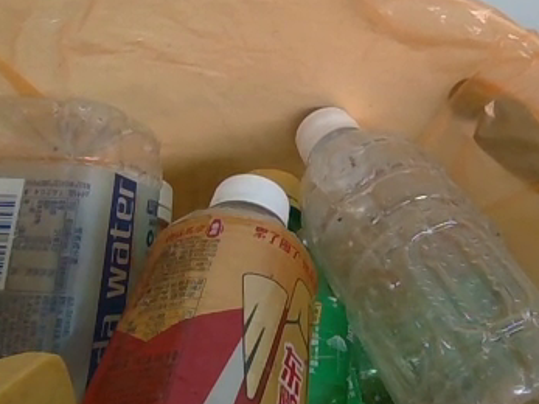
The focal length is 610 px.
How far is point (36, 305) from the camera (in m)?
0.169
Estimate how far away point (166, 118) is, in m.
0.262
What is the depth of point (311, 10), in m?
0.250
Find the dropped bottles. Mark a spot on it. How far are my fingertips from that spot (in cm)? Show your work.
Where the fingertips would meet: pixel (357, 374), depth ≈ 9.4 cm
Dropped bottles: pixel (445, 314), depth ≈ 18.2 cm
Forward = object depth - fingertip depth = 18.2 - 9.4 = 8.8 cm
Right of the fingertips ≈ 2.7 cm
Down from the fingertips ≈ 1.4 cm
Straight-line distance = √(forward² + right² + down²) = √(8.8² + 2.7² + 1.4²) = 9.3 cm
